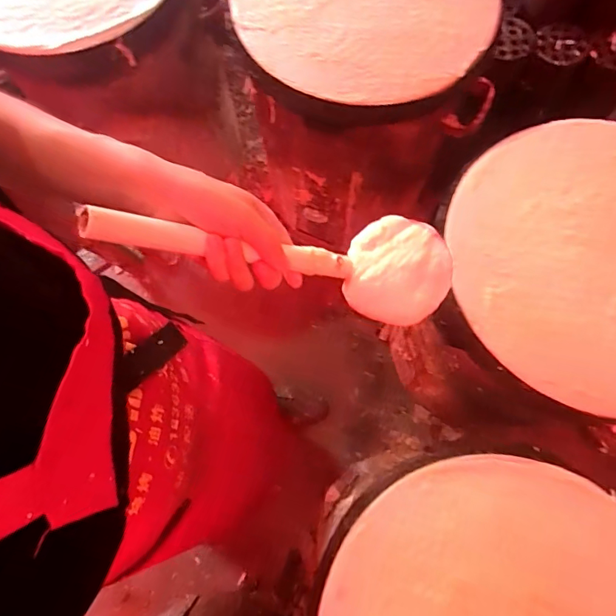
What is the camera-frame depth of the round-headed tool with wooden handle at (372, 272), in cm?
37.5
